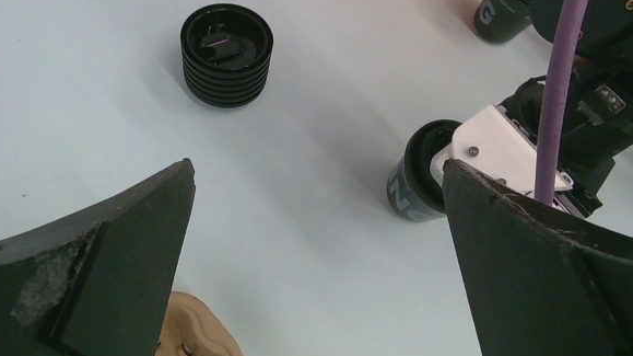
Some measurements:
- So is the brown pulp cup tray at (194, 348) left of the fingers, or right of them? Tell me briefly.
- Easy: left.
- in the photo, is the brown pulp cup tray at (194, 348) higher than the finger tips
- No.
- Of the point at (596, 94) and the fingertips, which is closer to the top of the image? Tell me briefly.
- The point at (596, 94) is nearer the top of the image than the fingertips.
